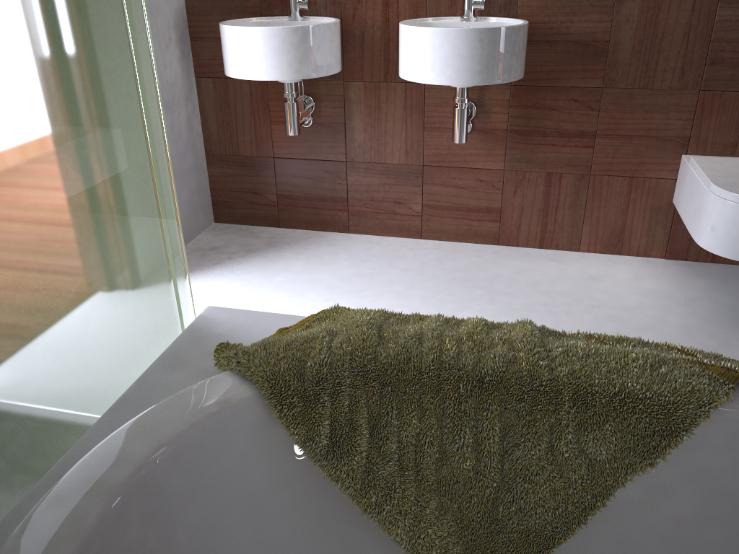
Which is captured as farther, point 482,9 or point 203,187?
point 203,187

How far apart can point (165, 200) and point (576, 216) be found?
1.80m

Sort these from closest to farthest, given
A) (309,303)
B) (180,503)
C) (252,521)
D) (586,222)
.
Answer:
(180,503) → (252,521) → (309,303) → (586,222)

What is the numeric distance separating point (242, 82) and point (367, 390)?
1.93 meters

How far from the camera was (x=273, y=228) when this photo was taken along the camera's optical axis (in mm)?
2815

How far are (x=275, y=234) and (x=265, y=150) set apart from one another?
36 centimetres

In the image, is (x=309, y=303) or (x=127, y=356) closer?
(x=127, y=356)

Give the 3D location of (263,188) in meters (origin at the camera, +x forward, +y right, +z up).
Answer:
(2.75, -0.45, 0.38)

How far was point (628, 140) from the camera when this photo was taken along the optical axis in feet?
7.57

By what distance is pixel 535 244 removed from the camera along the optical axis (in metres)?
2.57

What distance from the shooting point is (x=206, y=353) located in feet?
3.62

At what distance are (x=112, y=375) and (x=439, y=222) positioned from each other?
1.81 metres

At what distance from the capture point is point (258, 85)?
2.55m

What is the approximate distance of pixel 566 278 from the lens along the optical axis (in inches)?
91.9

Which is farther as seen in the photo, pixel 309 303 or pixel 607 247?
pixel 607 247

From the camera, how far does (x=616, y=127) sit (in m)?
2.30

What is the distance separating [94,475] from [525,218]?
6.68 feet

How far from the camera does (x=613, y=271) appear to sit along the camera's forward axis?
2378 mm

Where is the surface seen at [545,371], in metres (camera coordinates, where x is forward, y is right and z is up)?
(0.93, 0.26, -0.14)

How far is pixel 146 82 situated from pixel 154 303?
36 centimetres

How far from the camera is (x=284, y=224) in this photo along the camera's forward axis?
2802 mm

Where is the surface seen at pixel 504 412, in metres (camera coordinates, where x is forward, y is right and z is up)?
(0.94, 0.20, -0.20)

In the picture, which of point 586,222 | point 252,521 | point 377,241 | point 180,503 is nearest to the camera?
point 180,503
